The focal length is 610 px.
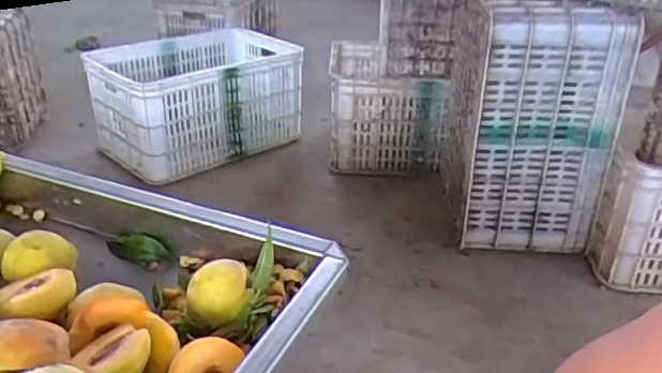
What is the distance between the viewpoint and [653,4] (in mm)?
1065

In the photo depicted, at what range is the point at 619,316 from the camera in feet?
3.872

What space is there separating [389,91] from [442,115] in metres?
0.156

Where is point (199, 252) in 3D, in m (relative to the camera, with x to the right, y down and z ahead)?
(-0.128, 0.064, 0.594)

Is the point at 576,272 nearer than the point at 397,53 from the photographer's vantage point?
Yes

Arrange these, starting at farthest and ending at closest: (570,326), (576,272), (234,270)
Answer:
(576,272) → (570,326) → (234,270)

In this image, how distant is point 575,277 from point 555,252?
0.252ft

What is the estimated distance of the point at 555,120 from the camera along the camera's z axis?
46.90 inches

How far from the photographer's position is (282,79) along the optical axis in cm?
158.0

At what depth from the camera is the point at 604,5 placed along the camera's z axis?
3.680ft

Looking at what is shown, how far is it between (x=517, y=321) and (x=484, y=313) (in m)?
0.072

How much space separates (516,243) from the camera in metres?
1.307

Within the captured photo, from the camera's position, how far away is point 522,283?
1.241 metres

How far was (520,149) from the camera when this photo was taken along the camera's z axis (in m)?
1.212

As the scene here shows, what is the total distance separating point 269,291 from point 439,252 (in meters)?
0.845

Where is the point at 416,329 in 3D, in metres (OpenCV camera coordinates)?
(0.152, 0.255, 1.085)

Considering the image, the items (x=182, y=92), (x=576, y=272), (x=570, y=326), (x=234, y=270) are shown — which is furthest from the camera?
(x=182, y=92)

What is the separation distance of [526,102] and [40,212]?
0.875 meters

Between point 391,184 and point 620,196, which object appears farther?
point 391,184

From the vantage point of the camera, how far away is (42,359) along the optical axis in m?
0.373

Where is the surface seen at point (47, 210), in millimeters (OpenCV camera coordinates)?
(-306, 26, 659)

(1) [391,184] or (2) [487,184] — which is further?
(1) [391,184]

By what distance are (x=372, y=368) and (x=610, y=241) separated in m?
0.560
